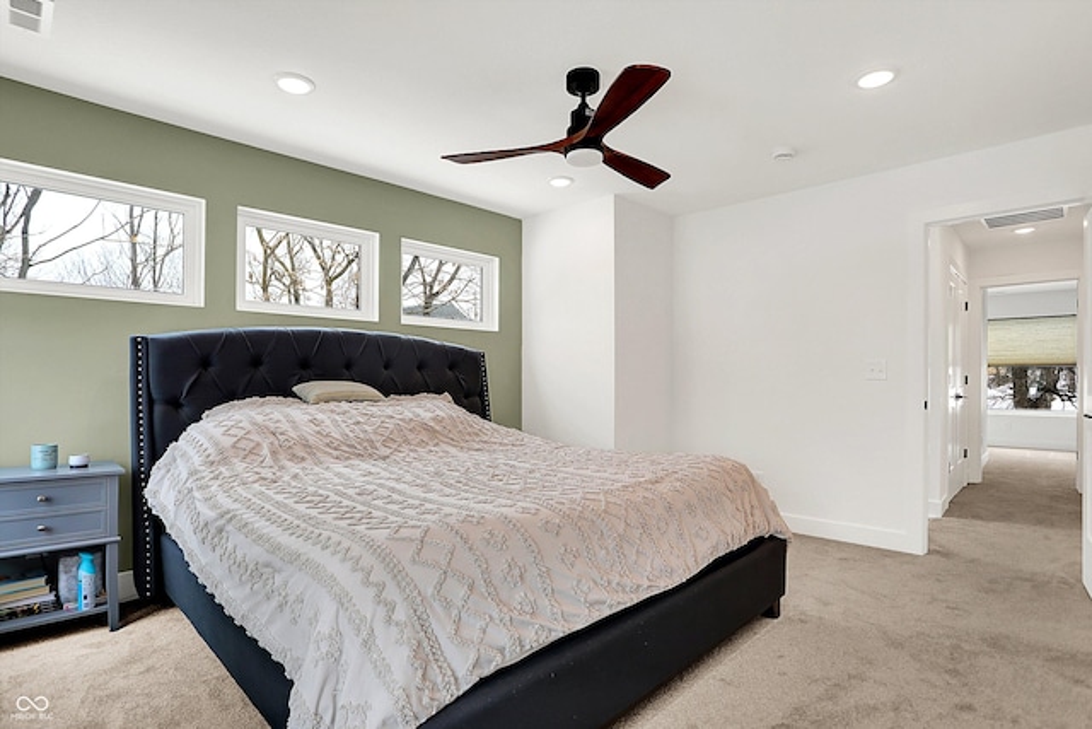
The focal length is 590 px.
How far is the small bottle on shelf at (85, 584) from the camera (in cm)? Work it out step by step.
Edges: (87, 552), (87, 609)
Actual size ~ 24.0 cm
Apparent size = 609 - 552 = 57 px
Depth = focal length * actual size / apparent size = 590 * 24.0 / 57 = 248.4 cm
